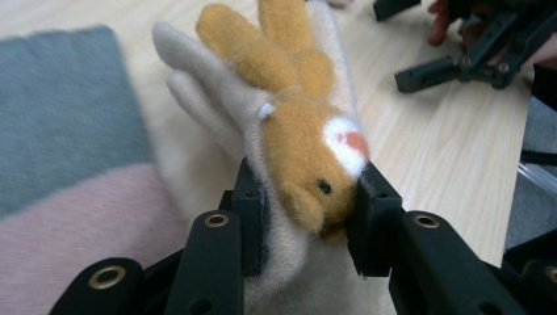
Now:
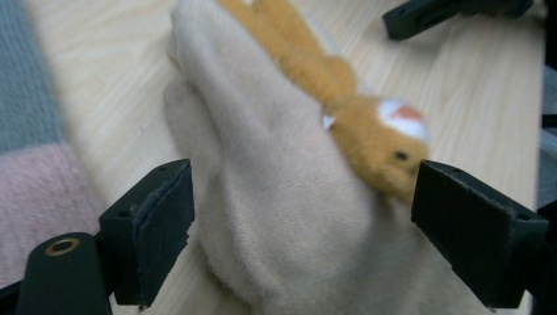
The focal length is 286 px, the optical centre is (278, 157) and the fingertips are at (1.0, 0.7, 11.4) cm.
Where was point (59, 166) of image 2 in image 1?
[151, 180]
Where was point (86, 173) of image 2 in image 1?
[167, 188]
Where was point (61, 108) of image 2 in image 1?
[147, 133]
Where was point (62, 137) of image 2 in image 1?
[150, 158]
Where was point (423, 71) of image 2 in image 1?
[424, 121]
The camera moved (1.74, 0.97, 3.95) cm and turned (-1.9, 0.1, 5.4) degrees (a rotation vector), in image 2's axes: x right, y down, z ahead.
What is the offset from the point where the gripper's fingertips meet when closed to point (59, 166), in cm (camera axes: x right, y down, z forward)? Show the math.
In image 1: (151, 180)
Lens distortion: small
With the camera's turn undone = (151, 180) rotated by (1.9, -0.1, -5.4) degrees = (153, 182)
Parallax in x = 153 − 59 = 94 px
Pixels from centre = 153 − 278 = -125 px
Depth = (focal length × move right − pixels from centre × move ahead) ÷ parallax = (286 × 1.74 − (-125) × 3.95) ÷ 94 = (497.64 − (-493.75)) ÷ 94 = 991.39 ÷ 94 = 10.5 cm
Right of the camera = (x − centre x) × depth ÷ focal length = (59 − 278) × 10.5 ÷ 286 = -8.0 cm
Down from the camera = (y − centre y) × depth ÷ focal length = (166 − 157) × 10.5 ÷ 286 = 0.3 cm
Offset = (right, down, depth) − fingertips = (-8.0, 0.3, 10.5) − (1.0, 0.7, 11.4) = (-9.0, -0.4, -0.9) cm
Between the fingers? no
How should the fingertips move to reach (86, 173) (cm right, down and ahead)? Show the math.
In image 1: (167, 188)
Lens distortion: small
With the camera's turn undone = (167, 188) rotated by (1.9, -0.1, -5.4) degrees = (170, 189)
Parallax in x = 170 − 86 = 84 px
Pixels from centre = 170 − 278 = -108 px
Depth = (focal length × move right − pixels from centre × move ahead) ÷ parallax = (286 × 1.74 − (-108) × 3.95) ÷ 84 = (497.64 − (-426.6)) ÷ 84 = 924.24 ÷ 84 = 11.0 cm
Right of the camera = (x − centre x) × depth ÷ focal length = (86 − 278) × 11.0 ÷ 286 = -7.4 cm
Down from the camera = (y − centre y) × depth ÷ focal length = (173 − 157) × 11.0 ÷ 286 = 0.6 cm
Offset = (right, down, depth) − fingertips = (-7.4, 0.6, 11.0) − (1.0, 0.7, 11.4) = (-8.4, -0.1, -0.4) cm
Between the fingers? no
